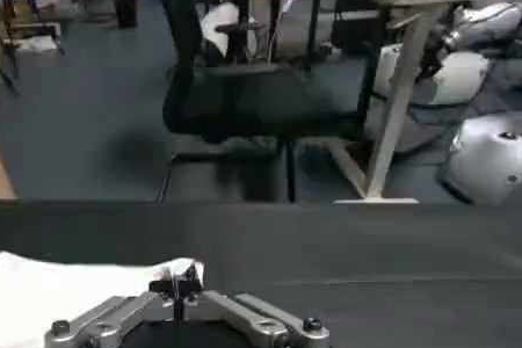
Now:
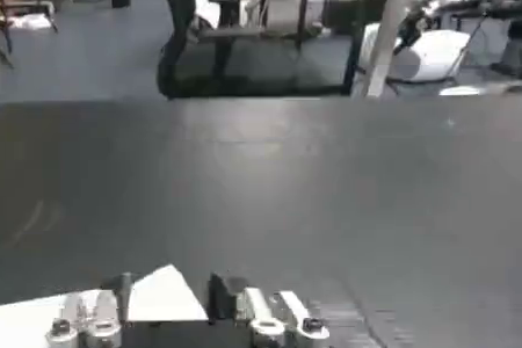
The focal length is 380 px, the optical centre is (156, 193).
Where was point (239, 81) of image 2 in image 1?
[249, 119]
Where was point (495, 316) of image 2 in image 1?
out of view
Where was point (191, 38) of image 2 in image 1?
[198, 76]
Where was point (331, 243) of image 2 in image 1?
out of view
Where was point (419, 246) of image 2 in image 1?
out of view
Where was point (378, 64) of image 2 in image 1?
[398, 98]
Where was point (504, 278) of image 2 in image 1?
out of view
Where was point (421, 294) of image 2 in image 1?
out of view
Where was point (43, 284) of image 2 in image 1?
out of view
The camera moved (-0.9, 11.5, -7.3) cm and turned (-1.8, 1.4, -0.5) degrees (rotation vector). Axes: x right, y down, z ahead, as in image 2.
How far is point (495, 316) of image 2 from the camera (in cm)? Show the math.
Match in image 1: out of view, so can't triangulate
Depth ≈ 19.4 cm
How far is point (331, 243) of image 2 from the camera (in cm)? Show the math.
Match in image 1: out of view, so can't triangulate
Depth ≈ 24.5 cm
